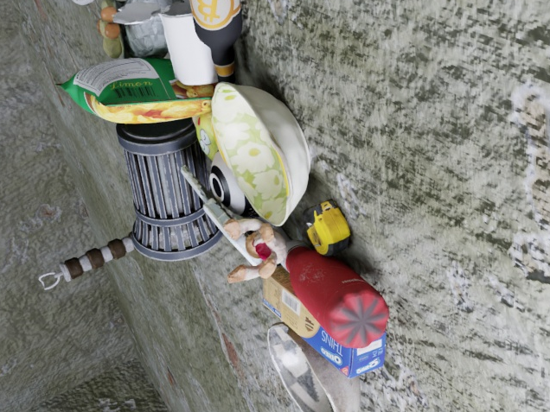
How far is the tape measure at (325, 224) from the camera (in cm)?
94.8
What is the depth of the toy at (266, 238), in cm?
103.3
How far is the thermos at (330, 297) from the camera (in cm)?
97.6
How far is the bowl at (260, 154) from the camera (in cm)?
98.4
